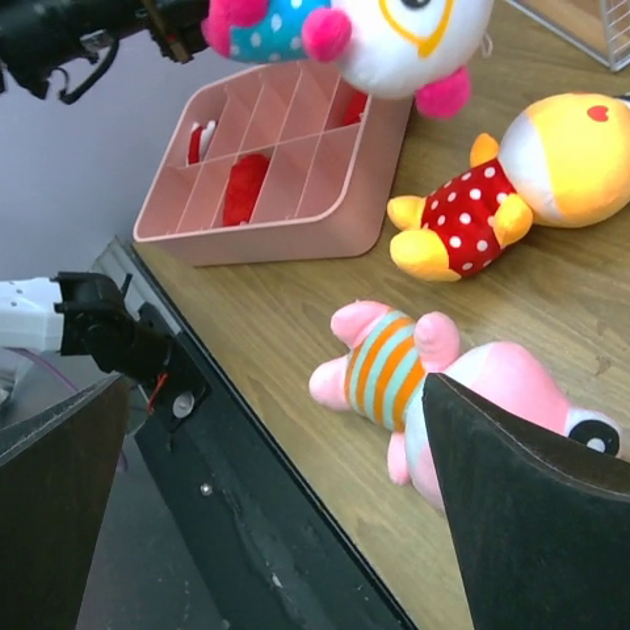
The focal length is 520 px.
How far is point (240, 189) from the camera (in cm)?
55.1
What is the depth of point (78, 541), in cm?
11.5
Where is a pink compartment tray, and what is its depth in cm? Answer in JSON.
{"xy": [341, 217], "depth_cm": 45.1}
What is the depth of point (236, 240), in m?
0.536
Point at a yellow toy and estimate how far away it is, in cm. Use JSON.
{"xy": [575, 156], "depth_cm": 33.1}
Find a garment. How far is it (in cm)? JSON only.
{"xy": [462, 209], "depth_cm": 38.5}
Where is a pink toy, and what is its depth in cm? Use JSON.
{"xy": [374, 381], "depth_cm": 36.8}
